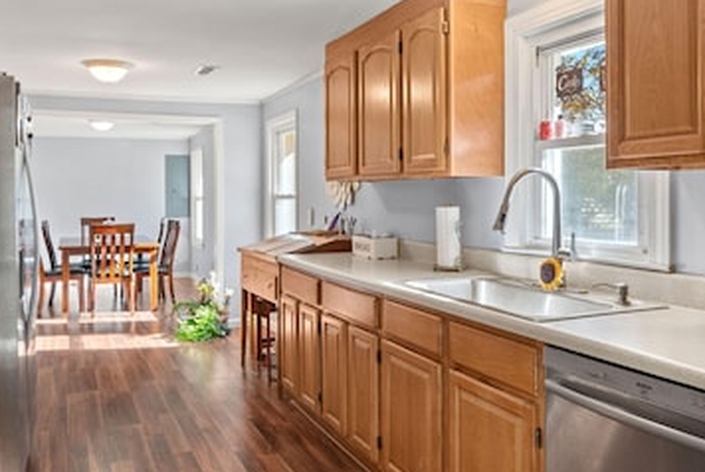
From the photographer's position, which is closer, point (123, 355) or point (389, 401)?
point (389, 401)

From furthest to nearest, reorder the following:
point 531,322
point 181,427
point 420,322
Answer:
1. point 181,427
2. point 420,322
3. point 531,322

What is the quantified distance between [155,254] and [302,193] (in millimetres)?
2211

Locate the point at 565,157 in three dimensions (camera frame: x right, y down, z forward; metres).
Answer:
(0.87, -0.33, 2.78)

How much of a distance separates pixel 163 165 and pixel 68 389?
6.66m

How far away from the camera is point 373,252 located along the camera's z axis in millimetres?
3709

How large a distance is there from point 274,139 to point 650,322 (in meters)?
4.78

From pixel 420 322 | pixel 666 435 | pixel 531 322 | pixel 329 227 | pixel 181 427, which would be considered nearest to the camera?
pixel 666 435

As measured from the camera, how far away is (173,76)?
16.6 feet

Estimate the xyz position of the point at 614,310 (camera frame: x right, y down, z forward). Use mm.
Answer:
(794, 223, 2084)

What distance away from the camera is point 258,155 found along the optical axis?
654cm

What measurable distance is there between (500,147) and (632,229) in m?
0.69

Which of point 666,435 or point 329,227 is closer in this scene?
point 666,435

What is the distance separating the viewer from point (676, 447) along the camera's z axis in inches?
58.6

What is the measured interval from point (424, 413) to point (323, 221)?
9.17 ft

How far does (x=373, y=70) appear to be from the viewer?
3.39 metres

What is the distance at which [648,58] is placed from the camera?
1869mm

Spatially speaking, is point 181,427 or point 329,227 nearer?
point 181,427

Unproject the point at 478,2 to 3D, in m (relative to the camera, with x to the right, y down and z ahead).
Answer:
(0.54, -1.01, 2.85)

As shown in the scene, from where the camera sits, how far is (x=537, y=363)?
1.89 metres

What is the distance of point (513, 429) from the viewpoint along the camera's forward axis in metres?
2.00

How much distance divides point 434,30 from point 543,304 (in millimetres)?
1257

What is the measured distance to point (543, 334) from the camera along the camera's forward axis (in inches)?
72.0
